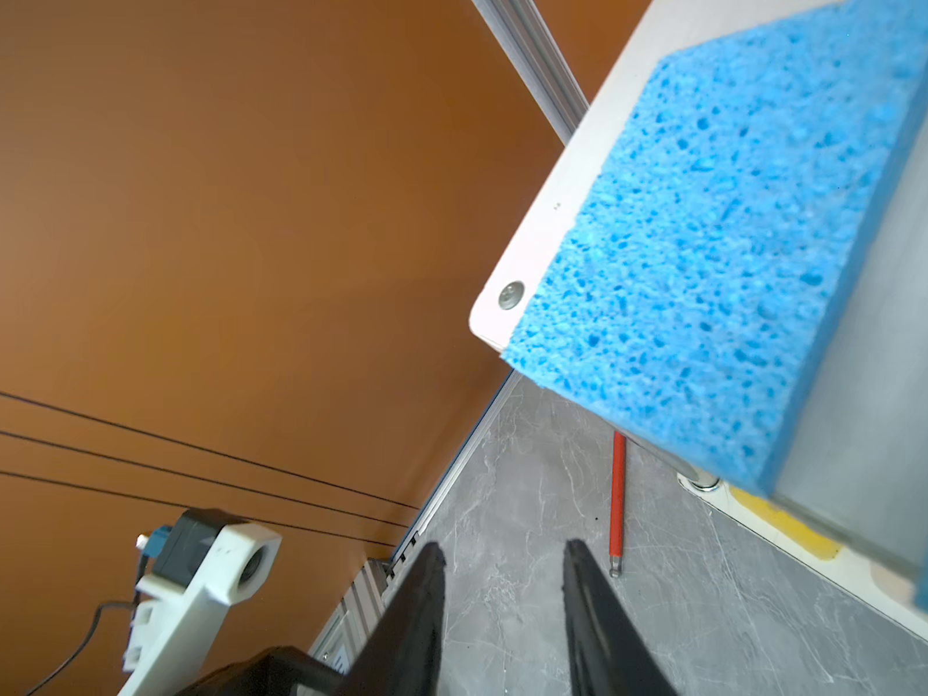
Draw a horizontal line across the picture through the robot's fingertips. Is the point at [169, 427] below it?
No
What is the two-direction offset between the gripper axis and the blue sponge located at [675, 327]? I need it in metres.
Right: 0.042 metres; up: 0.048 metres
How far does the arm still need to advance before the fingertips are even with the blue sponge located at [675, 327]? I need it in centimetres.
2.2 centimetres
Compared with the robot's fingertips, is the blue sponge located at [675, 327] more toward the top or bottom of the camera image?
Top
